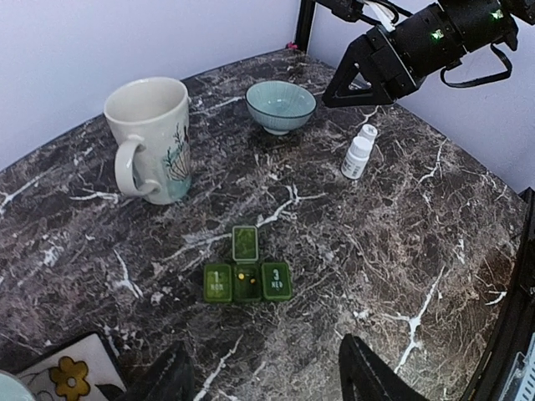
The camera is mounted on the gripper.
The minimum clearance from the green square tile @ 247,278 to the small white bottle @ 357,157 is 0.20 m.
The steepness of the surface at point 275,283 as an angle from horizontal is 2 deg.
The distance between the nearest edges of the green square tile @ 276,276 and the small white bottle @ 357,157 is 0.18 m.
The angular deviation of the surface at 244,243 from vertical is 75 deg.
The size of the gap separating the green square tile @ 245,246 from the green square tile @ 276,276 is 0.01 m.
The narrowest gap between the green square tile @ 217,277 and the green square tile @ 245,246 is 0.01 m.
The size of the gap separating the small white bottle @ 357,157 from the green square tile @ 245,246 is 0.17 m.
